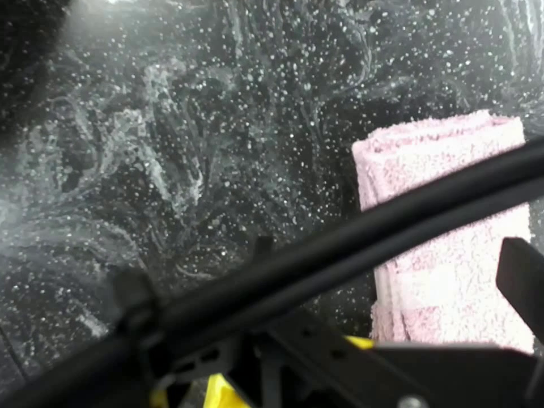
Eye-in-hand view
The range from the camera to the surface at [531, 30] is 18.8 centimetres.
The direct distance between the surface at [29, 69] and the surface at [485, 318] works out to 27.2 centimetres.
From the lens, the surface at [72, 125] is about 24.0 centimetres away.
